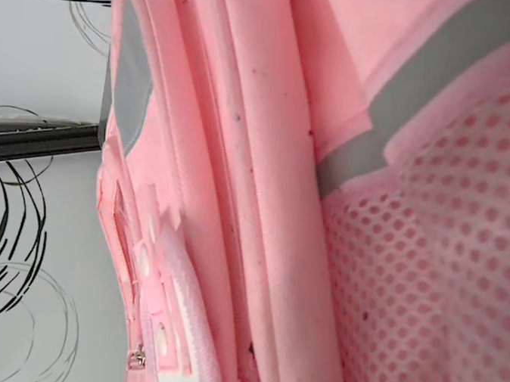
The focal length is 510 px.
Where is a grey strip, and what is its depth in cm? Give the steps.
Pixel: (135, 74)
Edge pixels: (125, 154), (140, 24)
Size in pixels = √((140 - 125)² + (154 - 24)²) = 131 px
Physical size ≈ 4.9 cm
Distance from the camera = focal length · physical size / size in pixels = 510 · 4.9 / 131 = 19.1 cm
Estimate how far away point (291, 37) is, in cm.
12.1
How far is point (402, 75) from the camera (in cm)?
8.5
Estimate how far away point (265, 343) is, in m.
0.116
